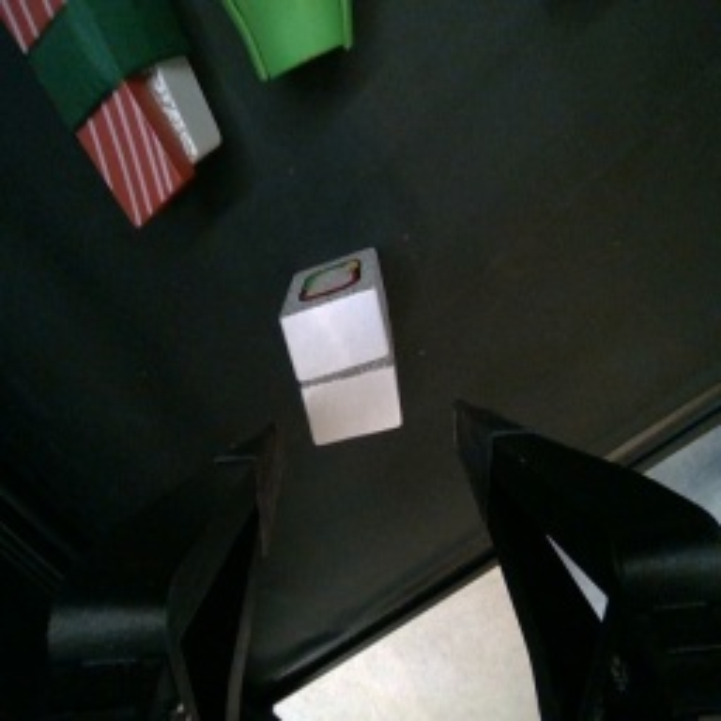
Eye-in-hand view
The distance of the surface at [688, 595] from the surface at [102, 649] is about 4 in.
The distance of the surface at [668, 573] from the surface at [274, 142] is about 7 in.
The distance of the surface at [688, 536] from the surface at [128, 623] is about 4 in.
Seen from the camera, the surface at [274, 142] lies further off than the surface at [688, 595] by about 4 in.
